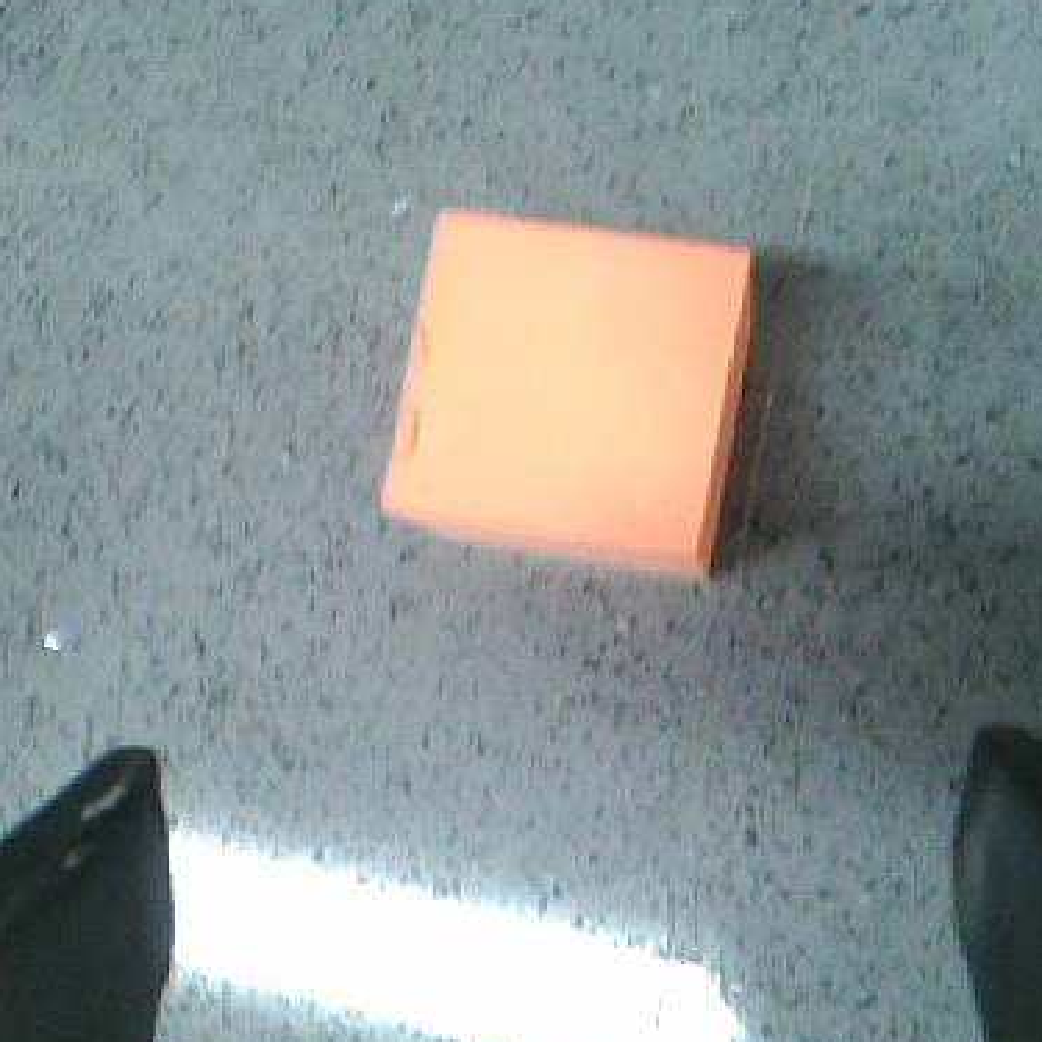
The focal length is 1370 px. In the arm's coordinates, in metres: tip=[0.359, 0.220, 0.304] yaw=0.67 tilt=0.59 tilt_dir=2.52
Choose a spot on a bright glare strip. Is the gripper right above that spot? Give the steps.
Bright glare strip: pixel (459, 960)
Going straight down, the gripper lands at: (750, 783)
Gap right in the picture ≈ -0.064 m
Gap up in the picture ≈ -0.036 m
Picture right, in the arm's axes = (cos(yaw), sin(yaw)) = (cos(0.67), sin(0.67)) = (0.784, 0.621)
Picture up, in the arm's axes = (-sin(yaw), cos(yaw)) = (-0.621, 0.784)
Move = gap right × picture right + gap up × picture up = -0.064 × (0.784, 0.621) + (-0.036) × (-0.621, 0.784) = (-0.028, -0.068) m
New position = tip + move = (0.359, 0.220) + (-0.028, -0.068) = (0.331, 0.152) m
Length of the move = √((-0.028)² + (-0.068)²) = 0.074 m
Lined up (within 0.02 m)? 0.074 ≥ 0.02, so no
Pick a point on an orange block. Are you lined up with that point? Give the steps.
Orange block: pixel (571, 393)
Going straight down, the gripper lands at: (750, 783)
Gap right in the picture ≈ -0.025 m
Gap up in the picture ≈ 0.072 m
Picture right, in the arm's axes = (cos(yaw), sin(yaw)) = (cos(0.67), sin(0.67)) = (0.784, 0.621)
Picture up, in the arm's axes = (-sin(yaw), cos(yaw)) = (-0.621, 0.784)
Move = gap right × picture right + gap up × picture up = -0.025 × (0.784, 0.621) + 0.072 × (-0.621, 0.784) = (-0.064, 0.041) m
New position = tip + move = (0.359, 0.220) + (-0.064, 0.041) = (0.295, 0.261) m
Length of the move = √((-0.064)² + 0.041²) = 0.076 m
Lined up (within 0.02 m)? 0.076 ≥ 0.02, so no
